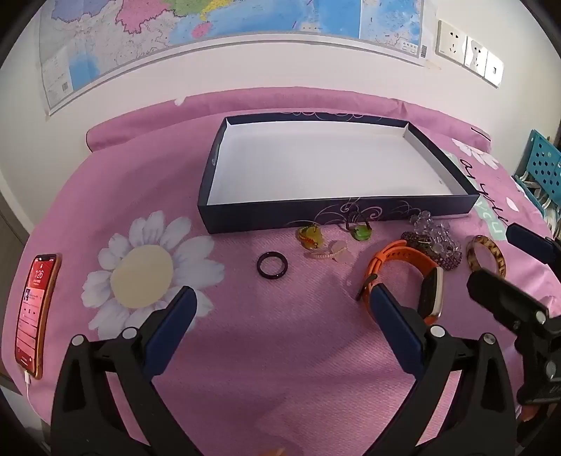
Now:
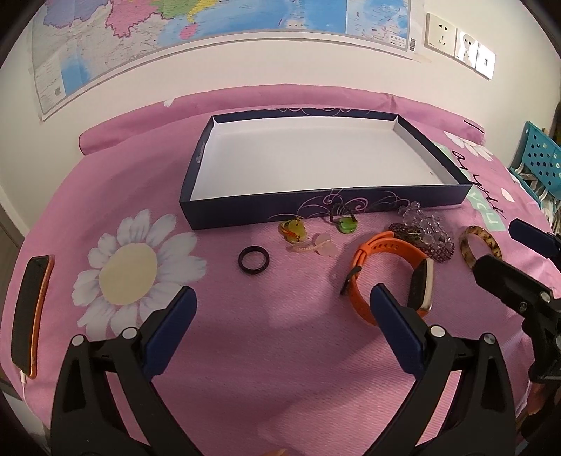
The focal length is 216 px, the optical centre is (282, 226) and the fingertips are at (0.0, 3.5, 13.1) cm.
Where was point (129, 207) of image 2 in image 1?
[141, 208]
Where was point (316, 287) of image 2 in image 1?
[333, 294]
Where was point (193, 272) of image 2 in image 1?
[210, 276]
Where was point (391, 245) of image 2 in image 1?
[403, 253]
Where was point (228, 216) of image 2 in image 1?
[246, 221]
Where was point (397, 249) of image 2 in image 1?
[409, 257]
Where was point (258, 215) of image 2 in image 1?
[276, 221]
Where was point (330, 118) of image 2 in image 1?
[343, 123]
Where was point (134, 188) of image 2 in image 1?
[146, 189]
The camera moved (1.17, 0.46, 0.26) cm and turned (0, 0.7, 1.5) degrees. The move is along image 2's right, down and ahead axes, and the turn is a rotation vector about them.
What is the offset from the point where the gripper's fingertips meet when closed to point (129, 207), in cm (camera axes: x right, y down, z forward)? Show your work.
Match in image 1: (141, 208)
Lens distortion: too large to triangulate
Depth ≈ 18.6 cm
Right of the camera ≈ -16.1 cm
Down from the camera ≈ -2.0 cm
Offset = (right, down, depth) - fingertips = (-16.1, -2.0, 18.6) - (0.0, 3.5, 13.1) = (-16.1, -5.5, 5.5) cm
Between the fingers? no
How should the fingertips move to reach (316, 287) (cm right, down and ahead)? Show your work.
Match in image 1: (333, 294)
Lens distortion: too large to triangulate
Depth ≈ 13.7 cm
Right of the camera = (x - centre x) × depth / focal length = (316 - 282) × 13.7 / 216 = 2.2 cm
Down from the camera = (y - centre y) × depth / focal length = (287 - 226) × 13.7 / 216 = 3.9 cm
Offset = (right, down, depth) - fingertips = (2.2, 3.9, 13.7) - (0.0, 3.5, 13.1) = (2.2, 0.4, 0.6) cm
Between the fingers? maybe
